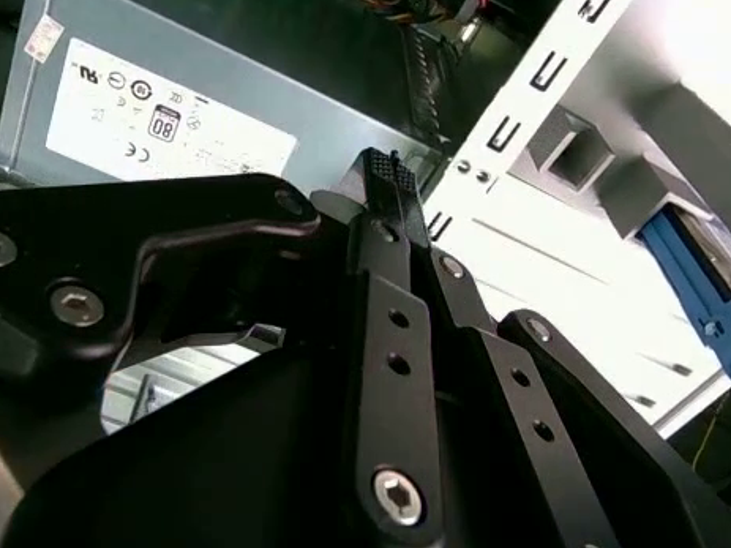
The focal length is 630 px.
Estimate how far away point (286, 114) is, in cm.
20.5
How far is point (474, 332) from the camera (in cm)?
10.4
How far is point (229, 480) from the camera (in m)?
0.067
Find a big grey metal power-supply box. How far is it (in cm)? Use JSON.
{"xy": [177, 54], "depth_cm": 19.6}
